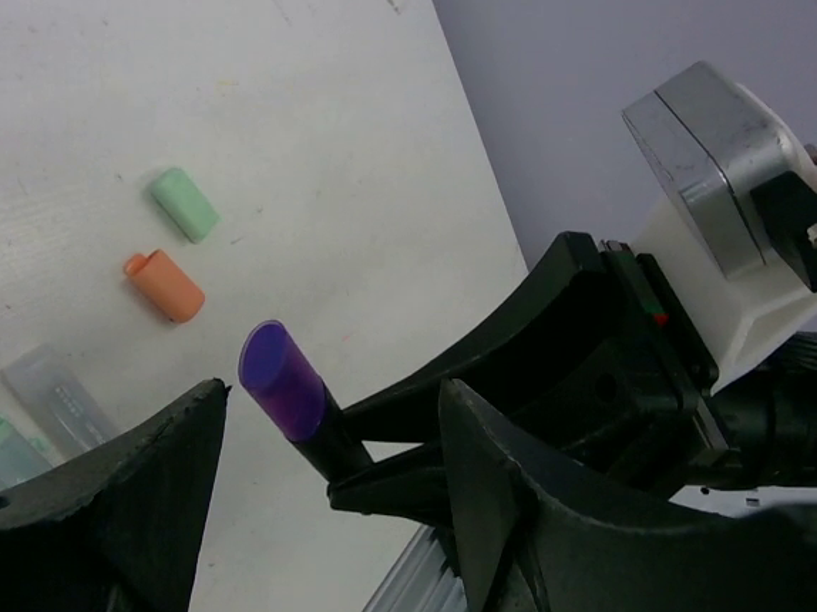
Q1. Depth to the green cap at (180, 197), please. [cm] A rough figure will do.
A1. 32 centimeters.

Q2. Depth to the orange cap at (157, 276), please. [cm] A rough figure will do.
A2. 30 centimeters.

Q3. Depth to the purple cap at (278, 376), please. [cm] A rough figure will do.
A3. 17 centimeters.

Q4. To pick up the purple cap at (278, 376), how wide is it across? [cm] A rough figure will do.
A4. 2 centimeters.

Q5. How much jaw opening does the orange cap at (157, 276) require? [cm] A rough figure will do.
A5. 2 centimeters.

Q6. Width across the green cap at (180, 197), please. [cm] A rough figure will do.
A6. 2 centimeters.

